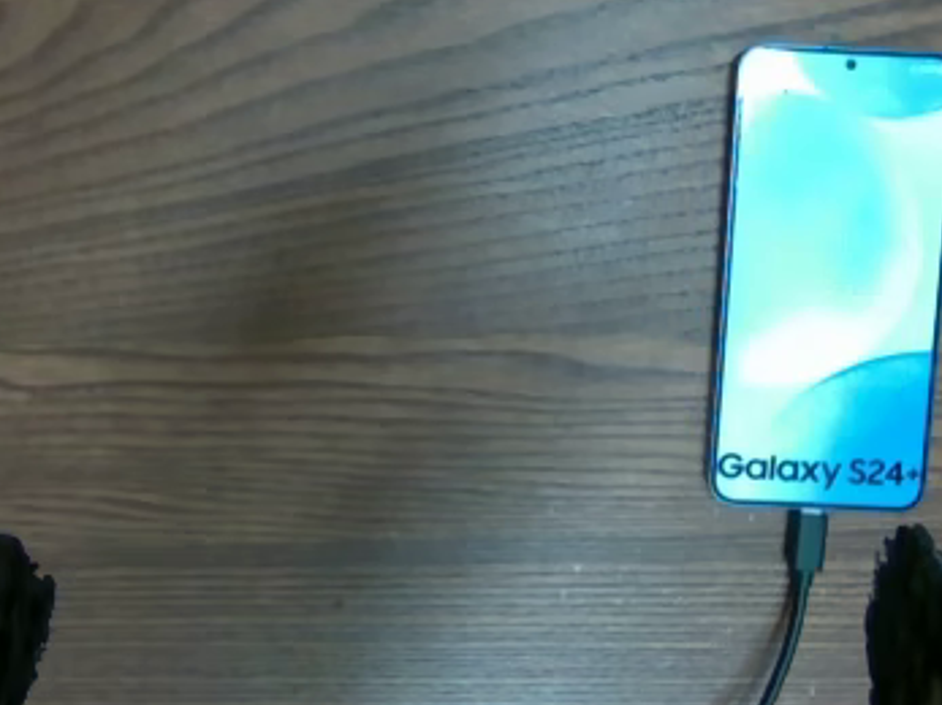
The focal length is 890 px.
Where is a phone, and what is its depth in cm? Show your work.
Location: (840, 280)
Opposite edges: (814, 507), (850, 50)
Apparent size = √((850 − 814)² + (507 − 50)²) = 458 px
True size ≈ 15.7 cm
Depth = focal length × true size ÷ apparent size = 890 × 15.7 ÷ 458 = 30.5 cm
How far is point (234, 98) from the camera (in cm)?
30.2
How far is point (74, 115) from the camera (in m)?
0.302
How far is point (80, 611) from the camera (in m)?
0.316
